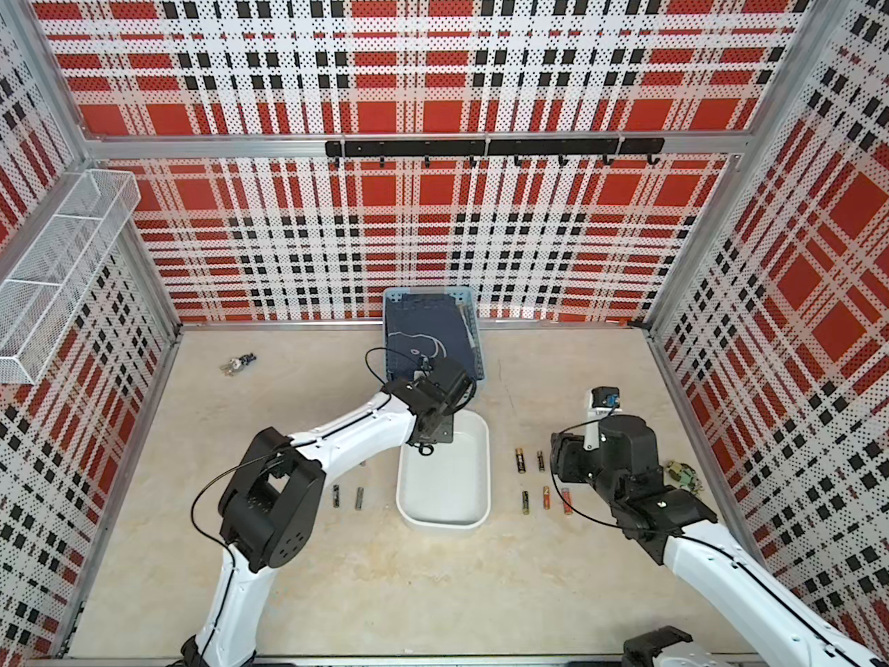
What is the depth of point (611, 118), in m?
0.901
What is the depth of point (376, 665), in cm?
78.0
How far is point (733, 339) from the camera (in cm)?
100.1
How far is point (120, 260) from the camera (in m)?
1.073
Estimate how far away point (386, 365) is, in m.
1.051
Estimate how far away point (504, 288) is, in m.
1.233
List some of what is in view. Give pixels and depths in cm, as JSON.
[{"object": "white wire mesh shelf", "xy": [19, 331], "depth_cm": 70.7}, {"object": "small toy figure keychain", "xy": [230, 367], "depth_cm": 113.0}, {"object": "black hook rail", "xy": [610, 145], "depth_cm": 90.1}]
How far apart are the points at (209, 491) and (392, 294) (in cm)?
80.9
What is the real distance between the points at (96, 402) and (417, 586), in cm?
68.9
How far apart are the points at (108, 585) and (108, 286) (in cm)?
56.6
